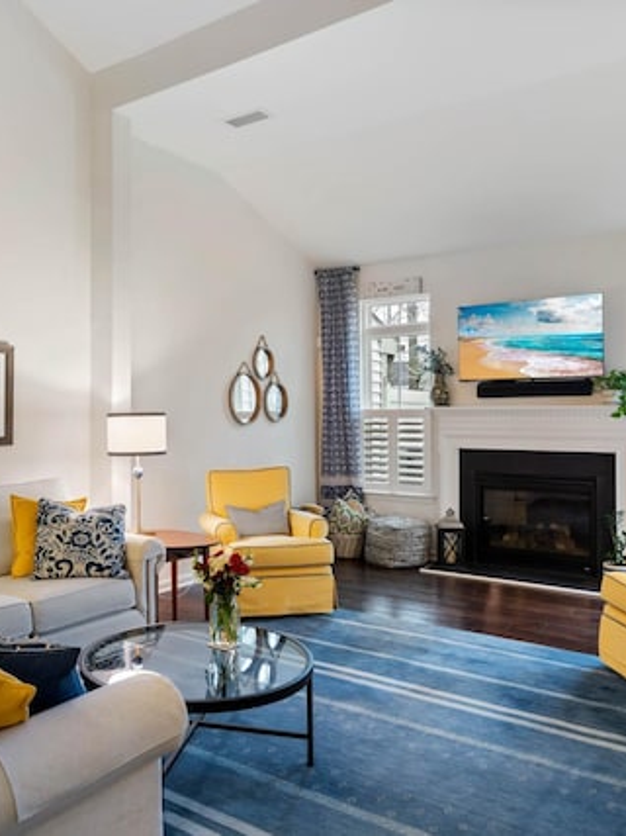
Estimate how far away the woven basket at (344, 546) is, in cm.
665.6
